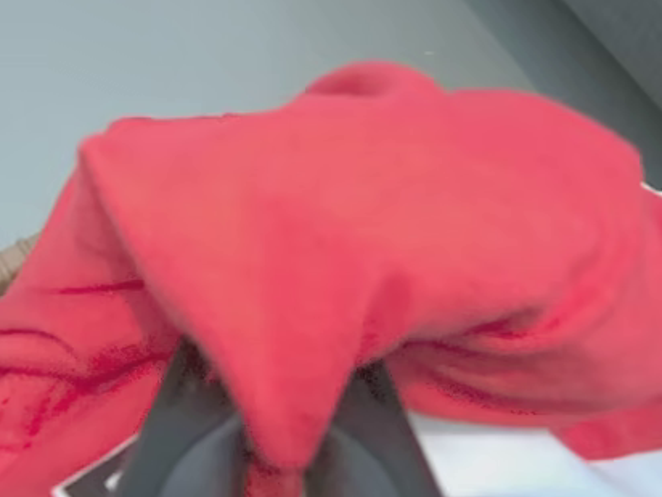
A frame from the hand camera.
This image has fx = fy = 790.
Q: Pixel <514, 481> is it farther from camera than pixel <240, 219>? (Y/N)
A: Y
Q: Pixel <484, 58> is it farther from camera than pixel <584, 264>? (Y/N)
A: Y
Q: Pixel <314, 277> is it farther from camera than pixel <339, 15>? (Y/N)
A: N
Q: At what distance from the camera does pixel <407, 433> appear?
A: 3.1 in
